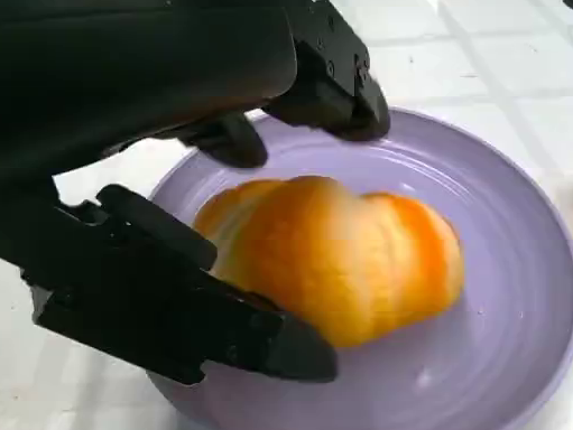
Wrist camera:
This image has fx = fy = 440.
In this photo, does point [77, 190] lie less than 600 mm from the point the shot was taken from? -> yes
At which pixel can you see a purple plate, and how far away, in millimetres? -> [500, 383], 164 mm
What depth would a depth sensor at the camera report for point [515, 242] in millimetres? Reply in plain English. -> It's about 204 mm away.
